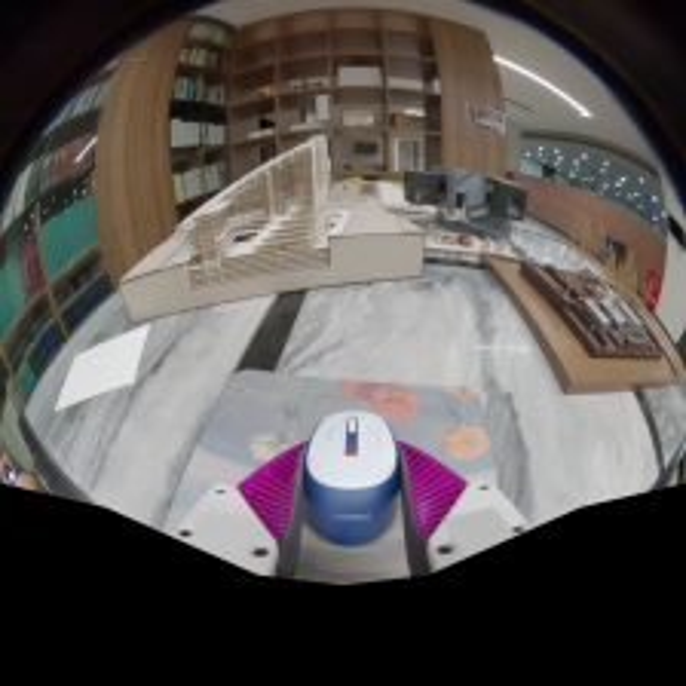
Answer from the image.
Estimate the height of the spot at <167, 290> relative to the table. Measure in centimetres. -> approx. 4.4 centimeters
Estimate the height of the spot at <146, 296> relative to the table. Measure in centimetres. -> approx. 4.5 centimeters
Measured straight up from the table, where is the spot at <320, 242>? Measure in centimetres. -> approx. 7.8 centimeters
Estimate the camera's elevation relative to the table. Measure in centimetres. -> approx. 20.0 centimeters
